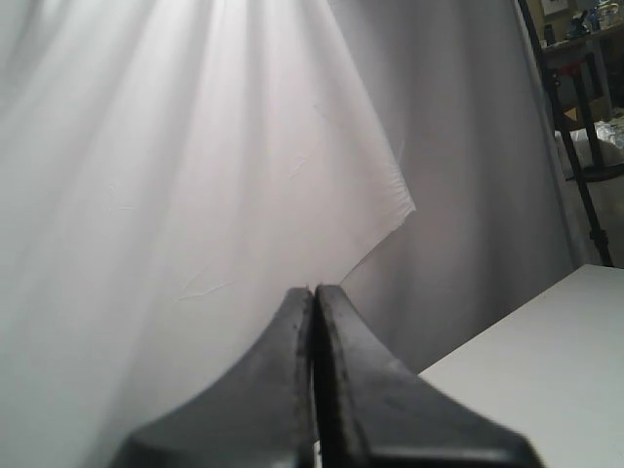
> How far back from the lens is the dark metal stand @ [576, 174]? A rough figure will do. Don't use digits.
one hundred six centimetres
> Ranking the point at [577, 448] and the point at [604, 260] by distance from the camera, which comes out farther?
the point at [604, 260]
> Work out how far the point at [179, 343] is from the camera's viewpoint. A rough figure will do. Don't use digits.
seventy-seven centimetres
